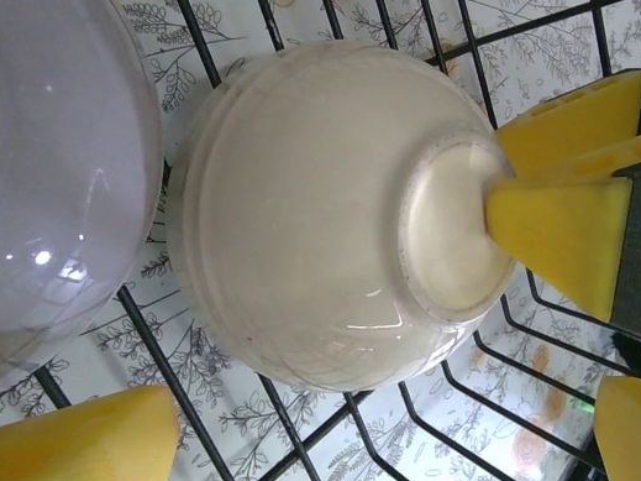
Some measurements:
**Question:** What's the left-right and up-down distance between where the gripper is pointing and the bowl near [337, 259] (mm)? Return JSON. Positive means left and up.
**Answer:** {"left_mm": 10, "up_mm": 17}

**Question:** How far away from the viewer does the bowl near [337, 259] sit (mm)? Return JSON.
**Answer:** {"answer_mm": 111}

